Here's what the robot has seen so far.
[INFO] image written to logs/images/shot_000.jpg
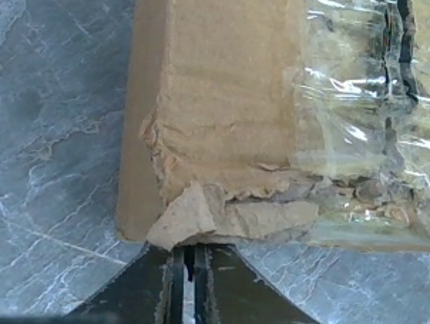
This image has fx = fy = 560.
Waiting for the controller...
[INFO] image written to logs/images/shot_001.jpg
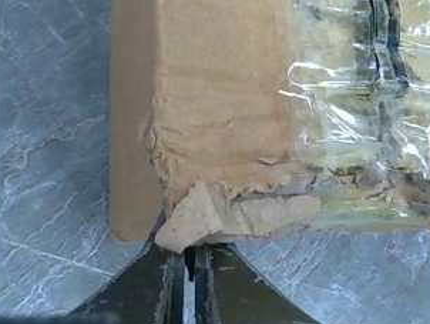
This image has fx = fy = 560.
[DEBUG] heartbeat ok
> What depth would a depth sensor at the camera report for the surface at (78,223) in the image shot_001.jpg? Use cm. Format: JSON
{"estimate_cm": 24.0}
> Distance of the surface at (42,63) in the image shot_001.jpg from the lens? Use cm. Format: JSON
{"estimate_cm": 24.4}
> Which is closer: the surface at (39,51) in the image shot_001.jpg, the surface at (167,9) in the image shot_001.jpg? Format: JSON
{"estimate": "surface at (167,9) in the image shot_001.jpg"}
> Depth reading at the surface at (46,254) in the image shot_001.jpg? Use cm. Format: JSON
{"estimate_cm": 23.6}
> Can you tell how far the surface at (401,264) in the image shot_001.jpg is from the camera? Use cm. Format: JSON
{"estimate_cm": 27.6}
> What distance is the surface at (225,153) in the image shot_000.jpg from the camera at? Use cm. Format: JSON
{"estimate_cm": 11.9}
